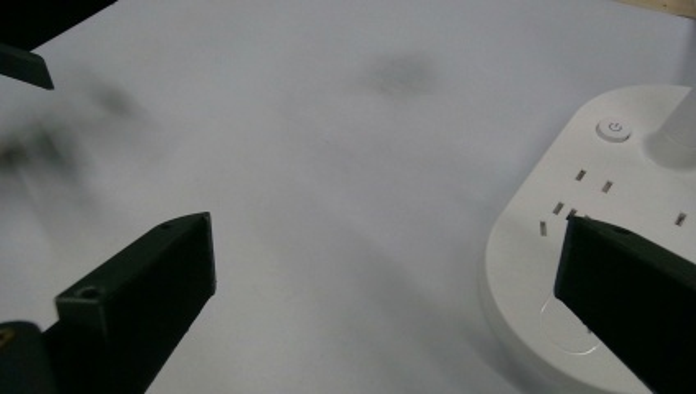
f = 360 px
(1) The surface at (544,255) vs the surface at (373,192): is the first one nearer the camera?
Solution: yes
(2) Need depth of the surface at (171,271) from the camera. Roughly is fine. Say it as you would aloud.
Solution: seventy-four millimetres
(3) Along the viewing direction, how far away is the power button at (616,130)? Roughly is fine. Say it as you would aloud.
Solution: one hundred eighty-eight millimetres
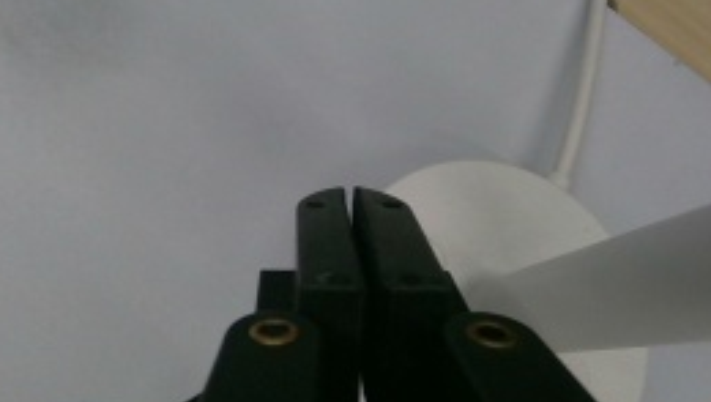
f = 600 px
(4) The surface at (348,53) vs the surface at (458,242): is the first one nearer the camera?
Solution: no
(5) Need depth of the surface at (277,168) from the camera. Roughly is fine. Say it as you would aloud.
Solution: two hundred seven millimetres
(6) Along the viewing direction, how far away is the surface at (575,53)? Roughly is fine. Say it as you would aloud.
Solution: two hundred fifty-five millimetres
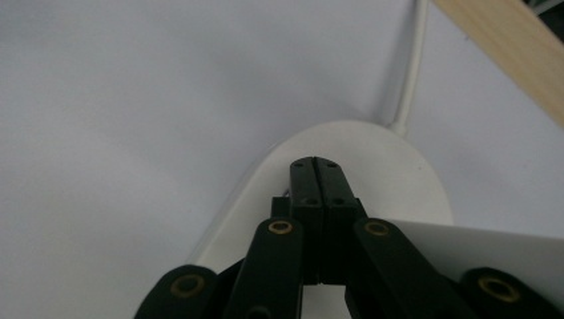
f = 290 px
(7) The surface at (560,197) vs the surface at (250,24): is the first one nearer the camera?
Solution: no
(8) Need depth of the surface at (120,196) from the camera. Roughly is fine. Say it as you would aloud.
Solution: one hundred twenty-one millimetres
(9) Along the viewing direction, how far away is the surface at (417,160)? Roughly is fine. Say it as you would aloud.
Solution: one hundred thirty-six millimetres
